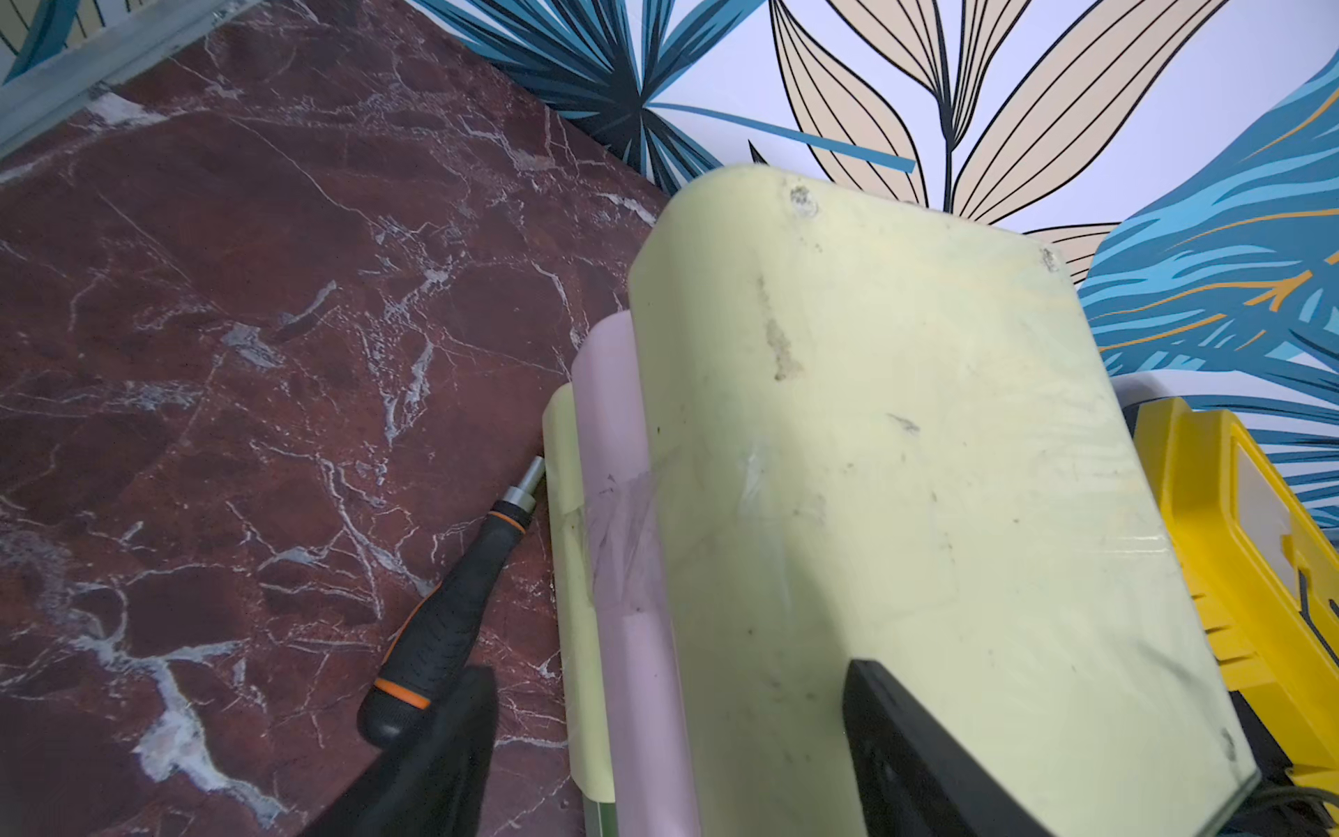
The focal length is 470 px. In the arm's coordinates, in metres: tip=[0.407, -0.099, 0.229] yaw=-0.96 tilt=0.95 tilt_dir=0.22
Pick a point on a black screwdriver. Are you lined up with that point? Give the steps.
Black screwdriver: at (457, 607)
Going straight down, the gripper lands at: (493, 642)
Gap right in the picture ≈ -0.024 m
Gap up in the picture ≈ 0.017 m
Picture right, in the arm's axes = (cos(yaw), sin(yaw)) = (cos(-0.96), sin(-0.96)) = (0.574, -0.819)
Picture up, in the arm's axes = (-sin(yaw), cos(yaw)) = (0.819, 0.574)
Move = gap right × picture right + gap up × picture up = -0.024 × (0.574, -0.819) + 0.017 × (0.819, 0.574) = (0.000, 0.029) m
Target = tip + move = (0.407, -0.099) + (0.000, 0.029) = (0.407, -0.070) m
Distance to move = √(0.000² + 0.029²) = 0.029 m
Lined up (within 0.02 m)? 0.029 ≥ 0.02, so no
